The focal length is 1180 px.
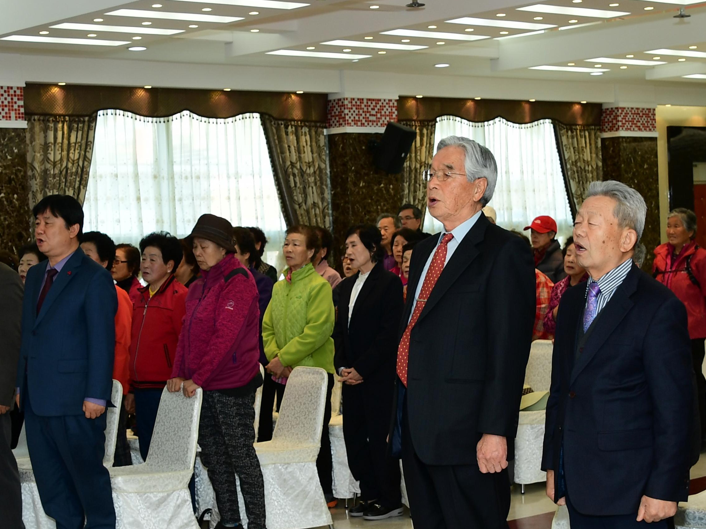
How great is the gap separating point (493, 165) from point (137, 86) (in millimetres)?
10186

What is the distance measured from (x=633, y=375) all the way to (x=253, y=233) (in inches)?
226

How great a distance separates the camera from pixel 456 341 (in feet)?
12.7

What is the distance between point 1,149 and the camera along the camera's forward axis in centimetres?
1233

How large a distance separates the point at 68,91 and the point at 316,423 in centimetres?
765

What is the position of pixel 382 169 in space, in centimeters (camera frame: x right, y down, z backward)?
(37, -119, -1471)

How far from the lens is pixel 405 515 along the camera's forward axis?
706 cm

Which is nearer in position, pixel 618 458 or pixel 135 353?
pixel 618 458

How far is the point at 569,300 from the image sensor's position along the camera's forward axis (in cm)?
379

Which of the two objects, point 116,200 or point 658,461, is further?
point 116,200

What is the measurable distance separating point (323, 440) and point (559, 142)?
10912mm

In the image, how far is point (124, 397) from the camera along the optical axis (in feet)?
22.6

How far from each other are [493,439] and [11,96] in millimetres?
9764

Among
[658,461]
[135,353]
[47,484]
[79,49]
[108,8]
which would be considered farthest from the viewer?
[79,49]

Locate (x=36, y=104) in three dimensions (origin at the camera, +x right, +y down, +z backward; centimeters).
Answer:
(-344, -174, -1297)

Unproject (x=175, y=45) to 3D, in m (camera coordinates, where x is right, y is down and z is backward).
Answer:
(-1.86, -2.30, -12.54)

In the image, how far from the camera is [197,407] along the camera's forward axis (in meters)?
5.96

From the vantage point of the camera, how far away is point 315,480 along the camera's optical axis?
659 cm

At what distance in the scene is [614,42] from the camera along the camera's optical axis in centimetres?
1335

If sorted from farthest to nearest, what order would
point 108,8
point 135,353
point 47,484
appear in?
point 108,8 > point 135,353 > point 47,484

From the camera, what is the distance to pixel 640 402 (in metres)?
3.51

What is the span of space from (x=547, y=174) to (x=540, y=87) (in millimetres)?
1366
